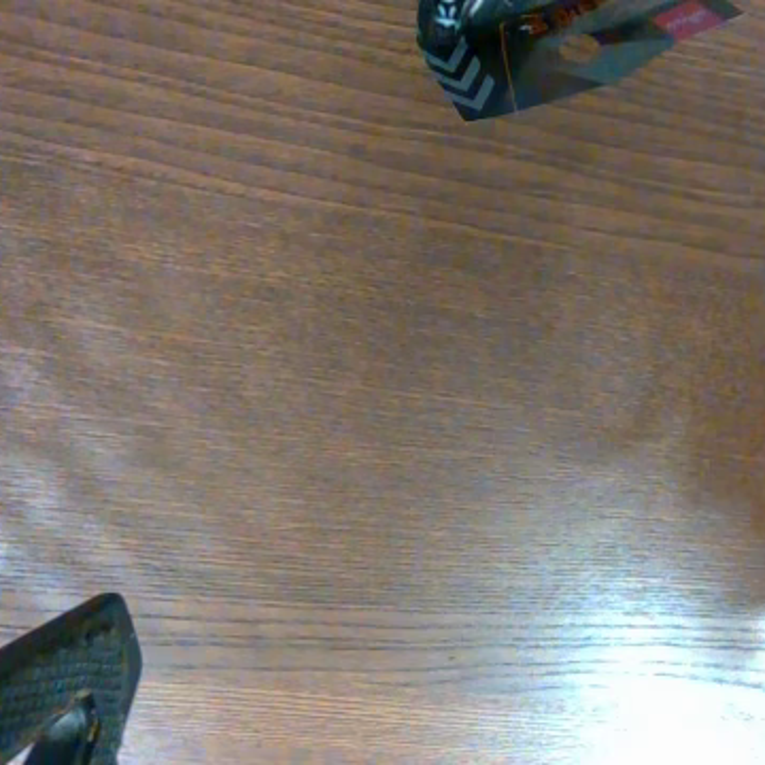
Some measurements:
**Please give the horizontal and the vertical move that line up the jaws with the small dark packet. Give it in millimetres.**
right: 3 / up: 74

